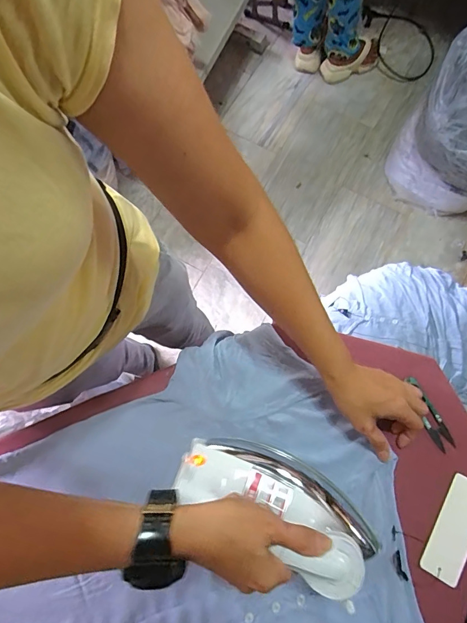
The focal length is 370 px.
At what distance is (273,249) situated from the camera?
1.191 ft

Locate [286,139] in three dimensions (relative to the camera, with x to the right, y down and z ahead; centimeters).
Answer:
(24.2, -75.1, 157.7)

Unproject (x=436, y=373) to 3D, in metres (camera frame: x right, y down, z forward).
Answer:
(0.286, 0.086, 0.479)

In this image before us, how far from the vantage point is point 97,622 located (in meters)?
0.46

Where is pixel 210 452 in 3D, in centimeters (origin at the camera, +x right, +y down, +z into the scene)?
(-2.2, 16.0, 42.3)

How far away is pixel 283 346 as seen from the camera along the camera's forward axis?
0.52 m

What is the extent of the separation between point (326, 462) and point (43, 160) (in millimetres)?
442

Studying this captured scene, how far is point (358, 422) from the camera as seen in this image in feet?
1.42

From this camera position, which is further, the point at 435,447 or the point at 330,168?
the point at 330,168

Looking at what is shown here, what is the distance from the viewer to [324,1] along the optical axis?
4.249 ft

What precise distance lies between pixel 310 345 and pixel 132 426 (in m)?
0.29

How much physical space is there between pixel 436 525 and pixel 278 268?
0.38m

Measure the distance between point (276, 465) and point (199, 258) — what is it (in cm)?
109.2

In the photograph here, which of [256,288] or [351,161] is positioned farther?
[351,161]

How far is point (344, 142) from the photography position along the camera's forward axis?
1410 mm

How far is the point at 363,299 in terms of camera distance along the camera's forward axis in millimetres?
796

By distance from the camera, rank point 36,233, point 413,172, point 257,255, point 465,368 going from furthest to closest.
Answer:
point 413,172
point 465,368
point 257,255
point 36,233

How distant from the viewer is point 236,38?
1.61m

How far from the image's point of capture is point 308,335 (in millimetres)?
402

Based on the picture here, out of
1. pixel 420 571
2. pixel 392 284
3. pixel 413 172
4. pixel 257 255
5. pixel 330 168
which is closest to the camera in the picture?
pixel 257 255

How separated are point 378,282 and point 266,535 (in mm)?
659

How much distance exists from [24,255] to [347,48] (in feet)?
5.42

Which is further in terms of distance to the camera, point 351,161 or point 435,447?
point 351,161
